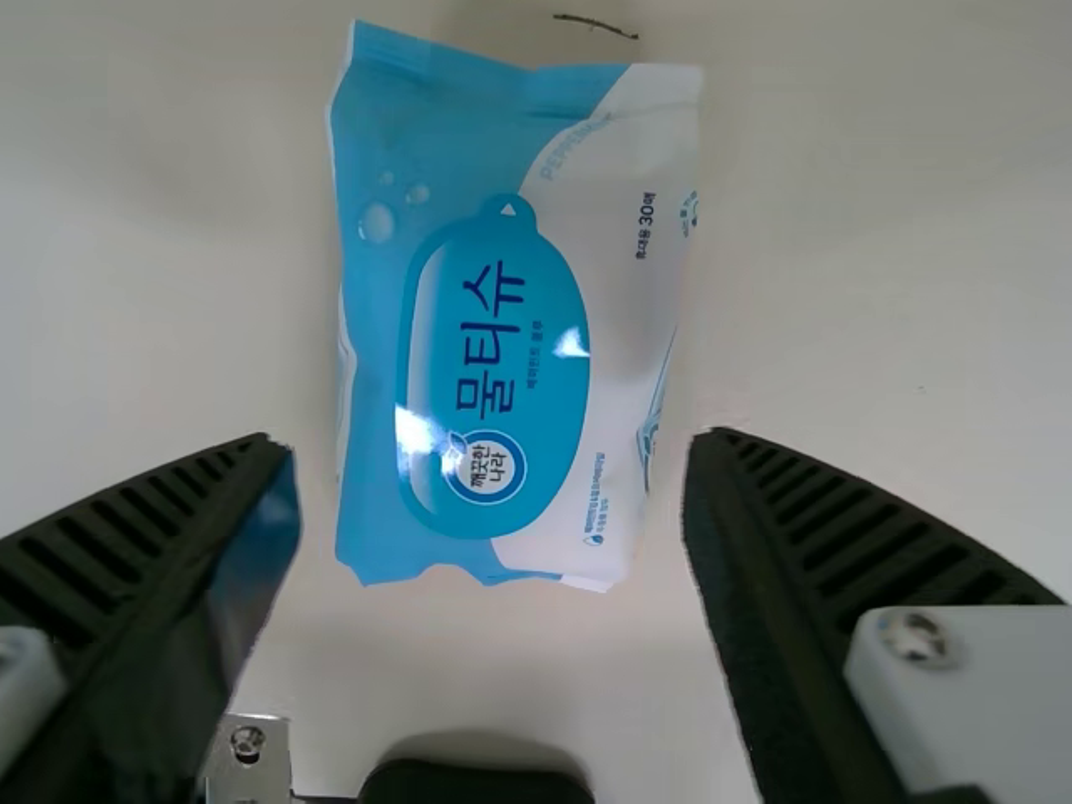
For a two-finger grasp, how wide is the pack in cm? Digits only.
7.7
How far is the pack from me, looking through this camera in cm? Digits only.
14.9
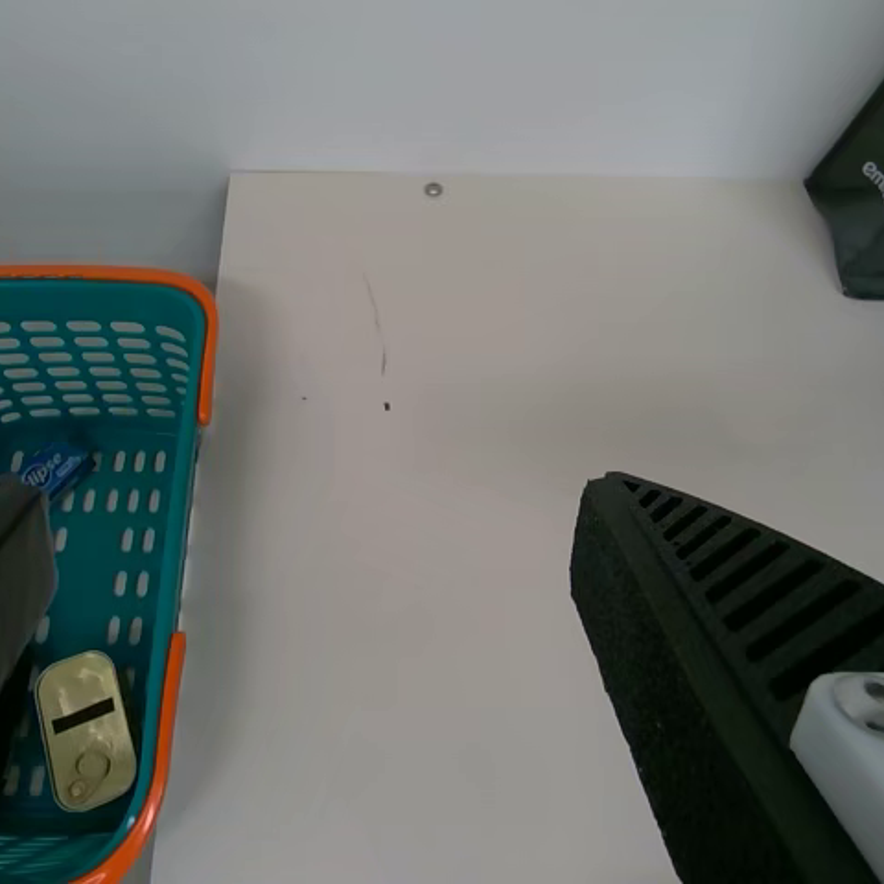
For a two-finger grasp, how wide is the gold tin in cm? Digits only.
5.8
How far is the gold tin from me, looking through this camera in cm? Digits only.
48.7
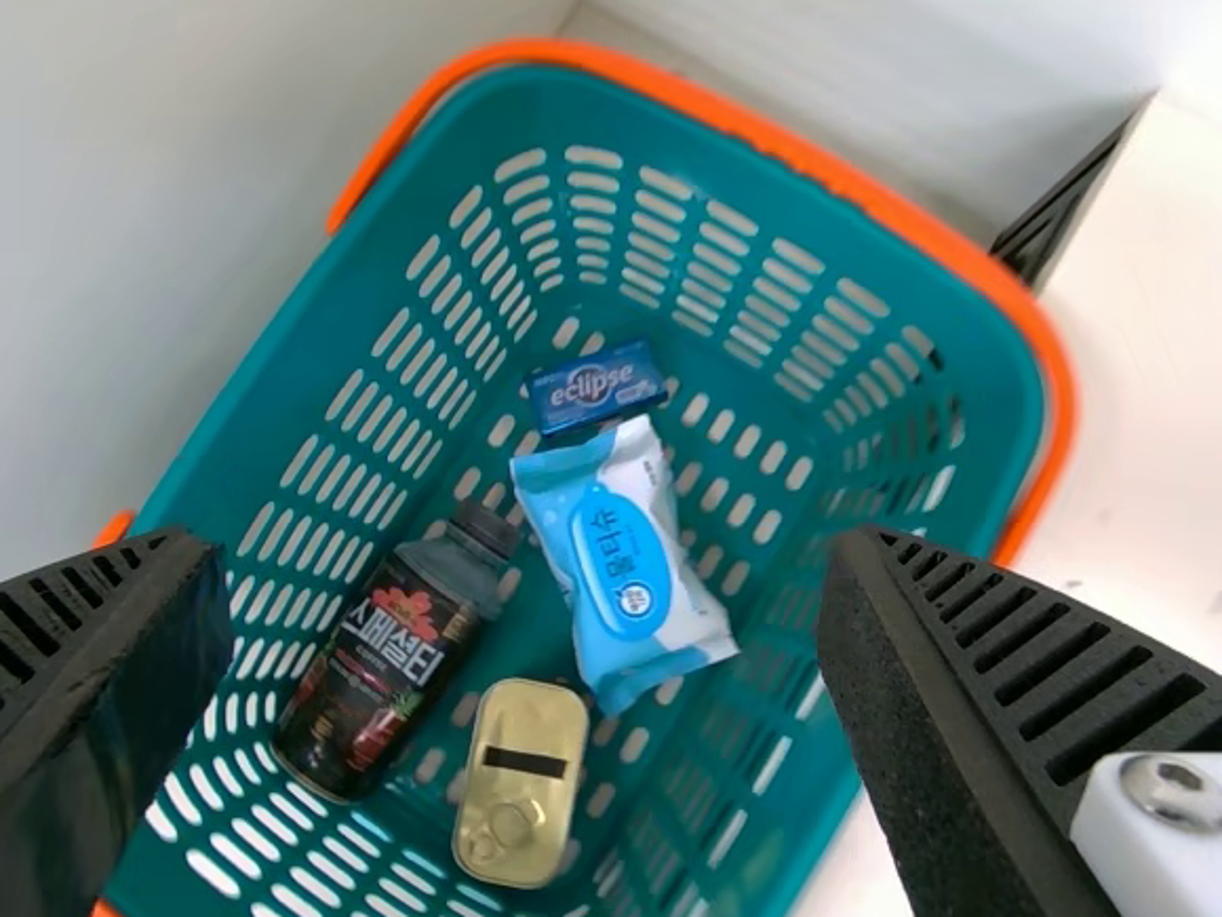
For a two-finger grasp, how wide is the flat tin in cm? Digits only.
5.9
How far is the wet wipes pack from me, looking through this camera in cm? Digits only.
42.0
